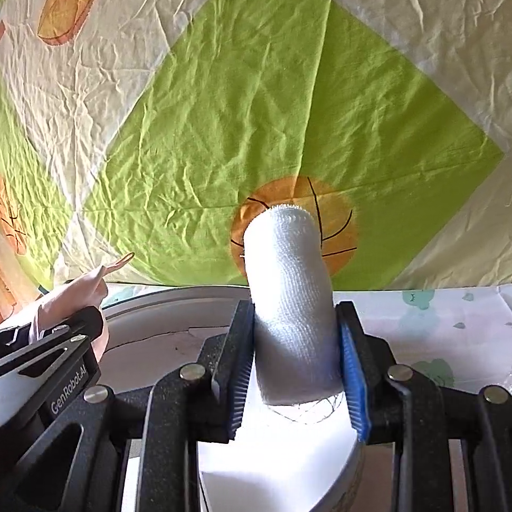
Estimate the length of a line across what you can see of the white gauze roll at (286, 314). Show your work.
True span ~ 2.8 cm
Edges: (255, 318), (335, 310)
Span in the image = sqrt((335 - 255)**2 + (318 - 310)**2) = 80 px
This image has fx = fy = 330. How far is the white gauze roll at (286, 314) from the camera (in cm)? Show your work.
Depth = focal length * true span / span in the image = 330 * 2.8 / 80 = 11.5 cm
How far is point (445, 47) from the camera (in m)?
0.26
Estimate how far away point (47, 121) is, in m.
0.37
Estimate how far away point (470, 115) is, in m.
0.28
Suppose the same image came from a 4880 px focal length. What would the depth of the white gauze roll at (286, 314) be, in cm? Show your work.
Depth = focal length * true span / span in the image = 4880 * 2.8 / 80 = 170.8 cm
